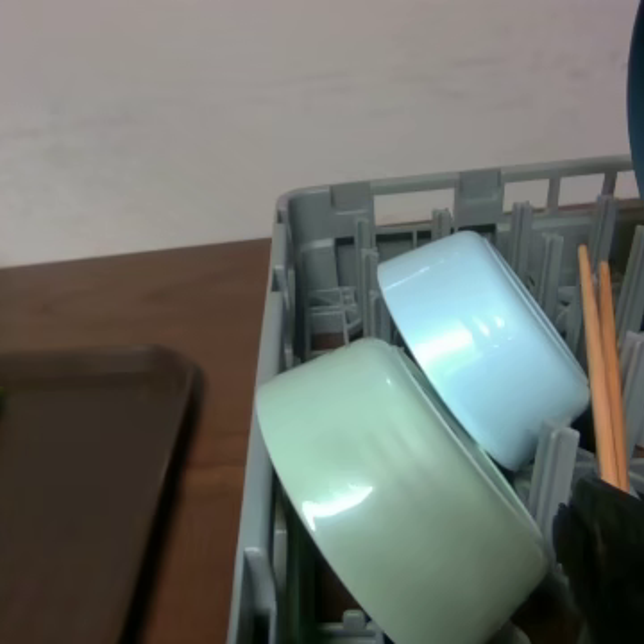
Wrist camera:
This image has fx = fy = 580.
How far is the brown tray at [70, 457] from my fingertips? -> 0.295 metres.
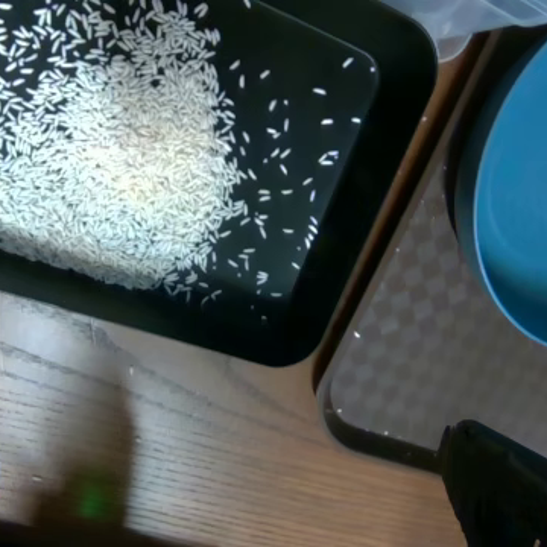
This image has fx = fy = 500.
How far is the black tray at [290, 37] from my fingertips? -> 0.232 metres.
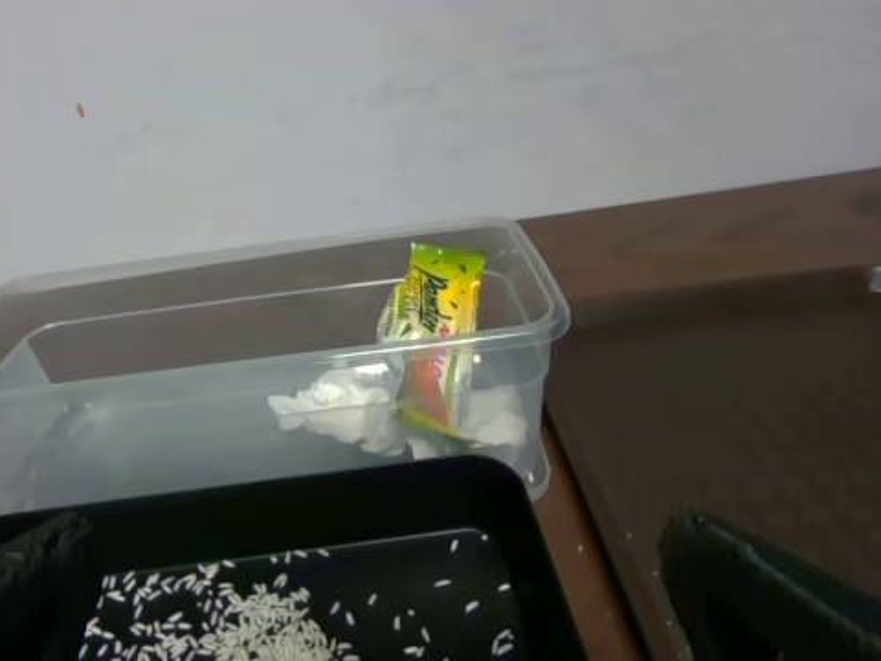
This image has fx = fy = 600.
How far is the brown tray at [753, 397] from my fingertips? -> 0.337 metres.
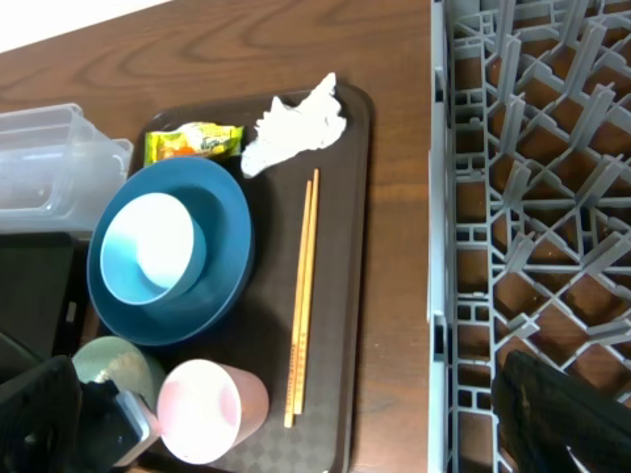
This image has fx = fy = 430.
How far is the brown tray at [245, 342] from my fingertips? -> 0.342 metres.
